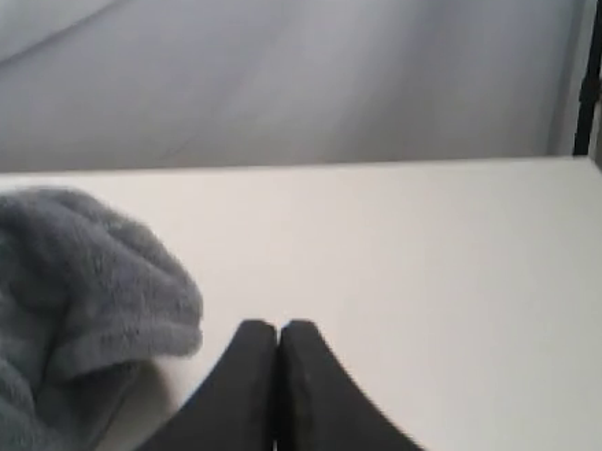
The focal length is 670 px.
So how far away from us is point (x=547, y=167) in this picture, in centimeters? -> approx. 72.0 cm
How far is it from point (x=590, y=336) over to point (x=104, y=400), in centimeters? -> approx. 32.1 cm
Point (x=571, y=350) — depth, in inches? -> approx. 18.1 in
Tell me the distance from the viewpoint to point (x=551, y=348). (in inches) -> approx. 18.1 in
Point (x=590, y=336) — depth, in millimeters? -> approx. 472 mm
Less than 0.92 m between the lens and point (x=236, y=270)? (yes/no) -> yes
